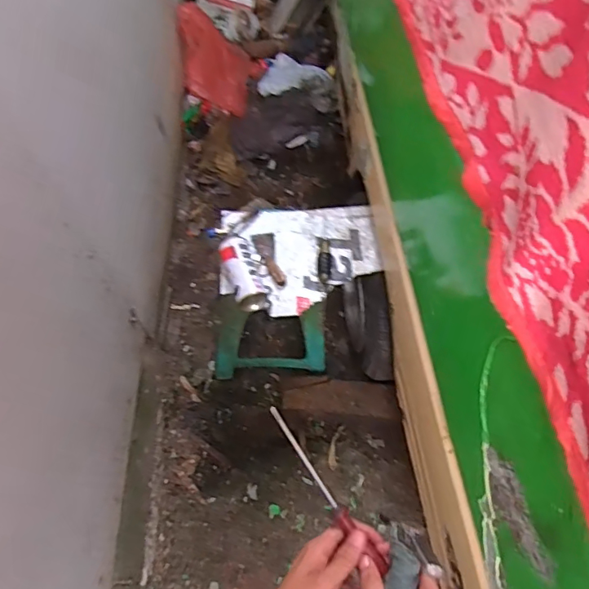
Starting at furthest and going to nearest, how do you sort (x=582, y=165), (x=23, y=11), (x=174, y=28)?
(x=174, y=28)
(x=23, y=11)
(x=582, y=165)

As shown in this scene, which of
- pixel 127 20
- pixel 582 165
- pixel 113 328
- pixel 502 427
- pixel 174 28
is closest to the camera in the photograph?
pixel 582 165

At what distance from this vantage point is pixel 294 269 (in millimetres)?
1118

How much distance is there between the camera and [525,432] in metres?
0.53

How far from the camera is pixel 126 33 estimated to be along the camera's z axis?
1.22 meters

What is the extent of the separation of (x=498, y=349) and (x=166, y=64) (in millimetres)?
1394

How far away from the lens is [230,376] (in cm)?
145.8

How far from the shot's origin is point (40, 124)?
86.1 centimetres

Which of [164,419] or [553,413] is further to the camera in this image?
[164,419]

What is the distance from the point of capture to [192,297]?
161.6 cm

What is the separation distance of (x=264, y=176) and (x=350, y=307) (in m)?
0.61

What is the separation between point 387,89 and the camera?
1533 mm

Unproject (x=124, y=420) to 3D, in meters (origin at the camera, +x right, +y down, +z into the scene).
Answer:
(-0.388, 0.287, 1.105)

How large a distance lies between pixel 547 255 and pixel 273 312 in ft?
2.26

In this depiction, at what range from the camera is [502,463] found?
58.6 cm

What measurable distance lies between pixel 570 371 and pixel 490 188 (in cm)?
21.7

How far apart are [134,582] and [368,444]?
26.99 inches

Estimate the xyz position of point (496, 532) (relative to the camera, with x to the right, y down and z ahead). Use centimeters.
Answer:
(25.9, 30.5, 61.7)

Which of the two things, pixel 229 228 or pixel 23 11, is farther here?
pixel 229 228

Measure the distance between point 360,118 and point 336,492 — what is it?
3.169 feet

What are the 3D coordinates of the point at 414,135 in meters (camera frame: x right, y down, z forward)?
(0.356, -0.475, 1.450)

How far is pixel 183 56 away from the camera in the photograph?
1.64 metres

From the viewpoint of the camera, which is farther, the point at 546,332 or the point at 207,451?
the point at 207,451
